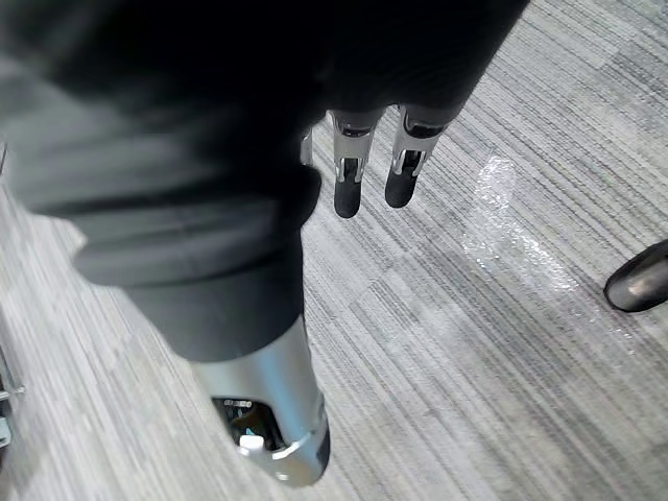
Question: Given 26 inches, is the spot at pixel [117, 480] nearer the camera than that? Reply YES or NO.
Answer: NO.

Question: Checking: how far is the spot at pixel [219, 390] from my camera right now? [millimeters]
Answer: About 72 millimeters.

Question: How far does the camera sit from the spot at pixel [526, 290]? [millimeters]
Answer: About 519 millimeters.

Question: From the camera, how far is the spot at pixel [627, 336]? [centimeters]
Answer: About 45.5 centimeters.

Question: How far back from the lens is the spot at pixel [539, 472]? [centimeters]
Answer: About 49.2 centimeters.

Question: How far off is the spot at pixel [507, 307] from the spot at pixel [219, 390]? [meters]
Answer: About 0.568 meters.

